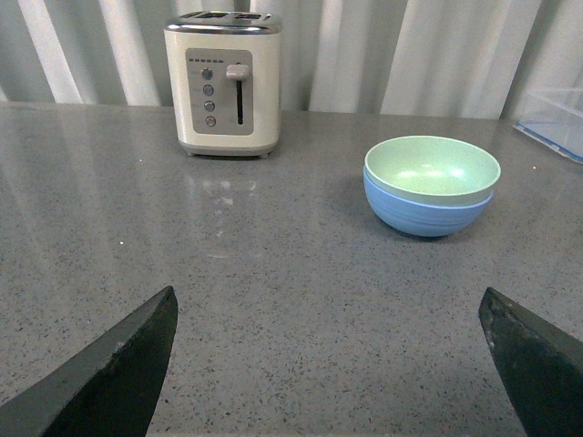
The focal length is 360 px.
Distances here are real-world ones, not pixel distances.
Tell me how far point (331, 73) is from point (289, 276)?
531 millimetres

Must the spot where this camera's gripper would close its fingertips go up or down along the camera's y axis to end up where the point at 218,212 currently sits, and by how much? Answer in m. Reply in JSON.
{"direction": "up", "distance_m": 0.034}

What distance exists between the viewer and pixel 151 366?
0.084 metres

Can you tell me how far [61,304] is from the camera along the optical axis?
29.1cm

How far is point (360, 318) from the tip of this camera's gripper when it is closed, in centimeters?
20.3

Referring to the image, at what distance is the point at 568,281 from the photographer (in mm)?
339

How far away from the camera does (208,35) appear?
0.443m

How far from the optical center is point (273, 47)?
46.4 cm

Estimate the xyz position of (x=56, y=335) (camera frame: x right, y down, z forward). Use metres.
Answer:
(-0.173, 0.082, 0.265)

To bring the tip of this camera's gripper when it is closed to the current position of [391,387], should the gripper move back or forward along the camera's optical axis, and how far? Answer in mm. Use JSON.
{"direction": "forward", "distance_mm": 139}

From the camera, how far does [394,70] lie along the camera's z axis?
2.372 feet

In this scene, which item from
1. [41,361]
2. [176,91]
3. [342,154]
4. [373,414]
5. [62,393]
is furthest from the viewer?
[342,154]

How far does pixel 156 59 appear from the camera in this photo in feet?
2.374

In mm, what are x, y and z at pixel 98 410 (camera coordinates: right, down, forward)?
(-35, 34, 66)

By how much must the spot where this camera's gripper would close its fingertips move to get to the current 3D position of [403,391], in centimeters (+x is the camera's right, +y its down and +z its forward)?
(6.5, 8.9, 13.7)

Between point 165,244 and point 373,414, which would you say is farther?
point 165,244

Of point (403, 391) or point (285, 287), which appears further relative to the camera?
point (285, 287)

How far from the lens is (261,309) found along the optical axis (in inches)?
11.61

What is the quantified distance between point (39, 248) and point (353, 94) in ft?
2.032

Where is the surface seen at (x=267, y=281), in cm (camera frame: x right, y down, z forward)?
(-2.1, 5.1, 32.3)

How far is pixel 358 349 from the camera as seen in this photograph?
26.6 centimetres

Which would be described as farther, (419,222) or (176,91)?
(176,91)

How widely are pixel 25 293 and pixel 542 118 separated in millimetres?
873

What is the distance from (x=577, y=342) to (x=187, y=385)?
0.724 ft

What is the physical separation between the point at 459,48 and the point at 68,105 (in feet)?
2.663

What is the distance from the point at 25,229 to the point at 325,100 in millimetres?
580

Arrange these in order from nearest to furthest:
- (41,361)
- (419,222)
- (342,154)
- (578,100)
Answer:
(41,361)
(419,222)
(342,154)
(578,100)
